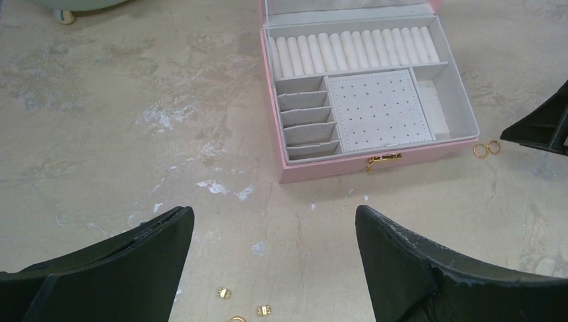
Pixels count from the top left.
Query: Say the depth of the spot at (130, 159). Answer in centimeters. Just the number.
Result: 35.9
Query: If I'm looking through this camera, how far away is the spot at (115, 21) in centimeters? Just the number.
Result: 40.8
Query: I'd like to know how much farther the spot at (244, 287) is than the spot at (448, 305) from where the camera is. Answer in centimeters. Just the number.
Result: 26.9
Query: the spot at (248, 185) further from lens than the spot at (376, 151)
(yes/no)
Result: yes
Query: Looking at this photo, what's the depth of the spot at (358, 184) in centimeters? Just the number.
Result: 38.0
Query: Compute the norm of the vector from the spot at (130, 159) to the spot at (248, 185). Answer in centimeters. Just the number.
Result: 15.2
